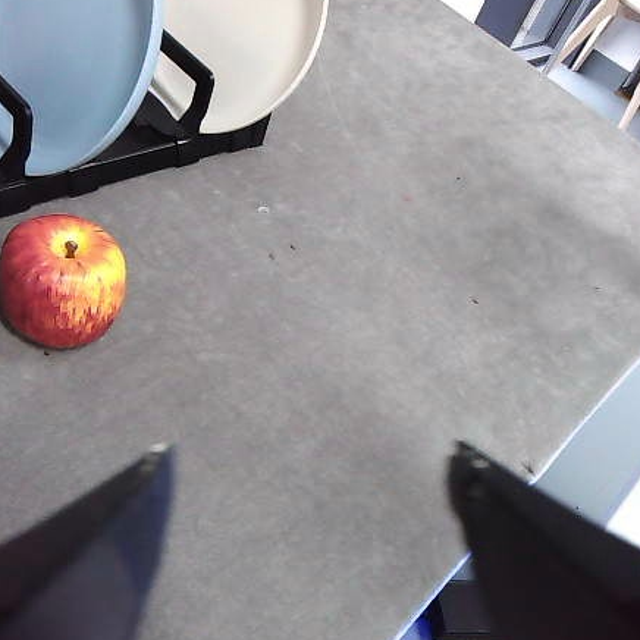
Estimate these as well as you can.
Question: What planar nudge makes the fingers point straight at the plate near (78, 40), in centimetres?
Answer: 16.3 centimetres to the left, then 9.9 centimetres up

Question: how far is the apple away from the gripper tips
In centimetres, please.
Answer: 28.9 centimetres

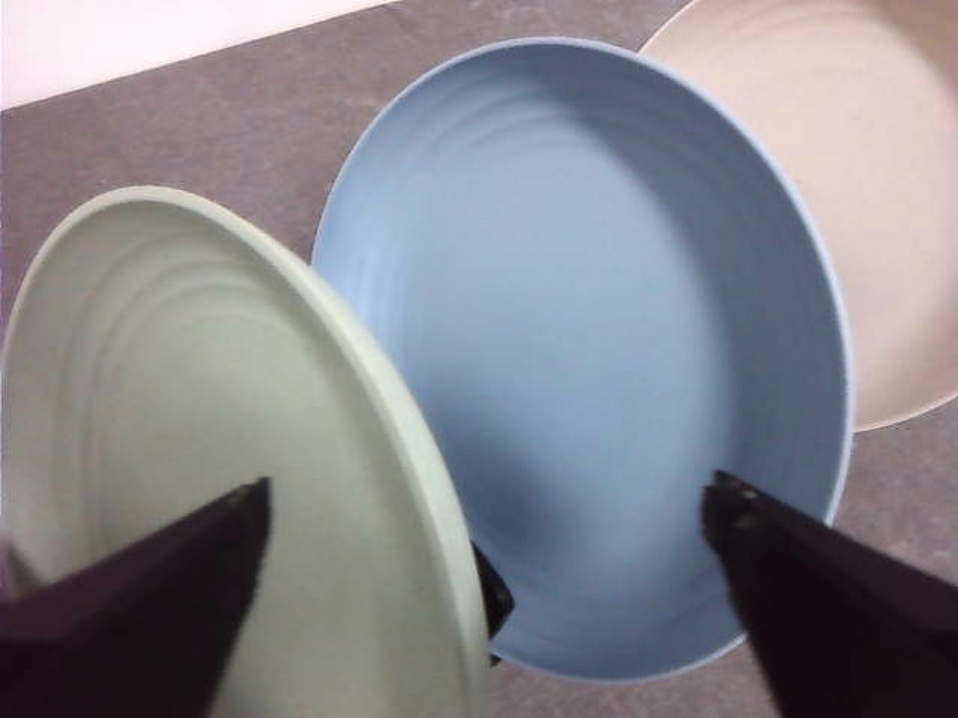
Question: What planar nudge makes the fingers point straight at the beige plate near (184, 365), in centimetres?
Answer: 8.5 centimetres to the left, then 0.3 centimetres up

